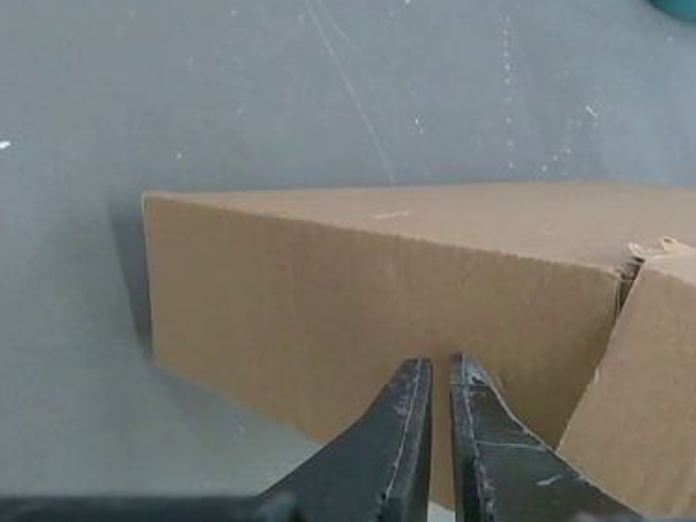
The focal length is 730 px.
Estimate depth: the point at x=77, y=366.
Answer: 0.261 m
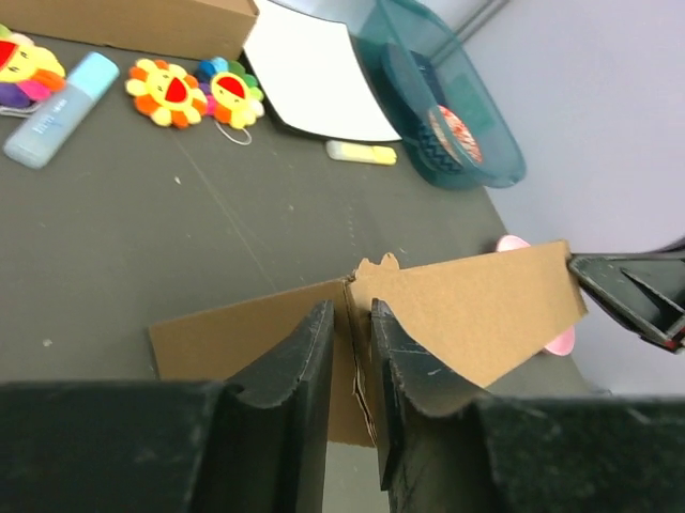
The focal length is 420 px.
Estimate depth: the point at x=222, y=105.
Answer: 0.402 m
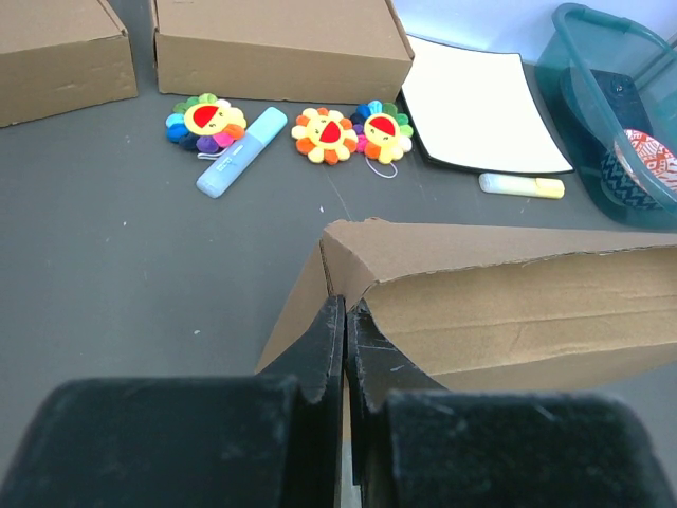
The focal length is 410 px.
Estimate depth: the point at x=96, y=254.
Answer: 0.311 m
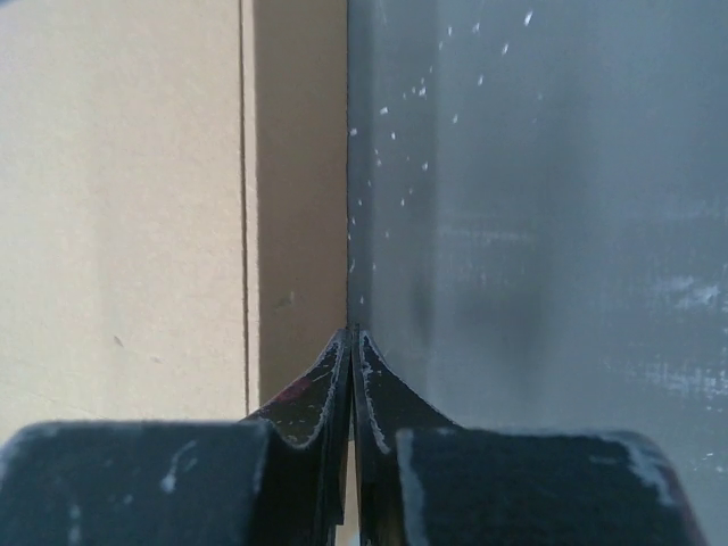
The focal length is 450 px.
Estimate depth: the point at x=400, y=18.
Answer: 0.175 m
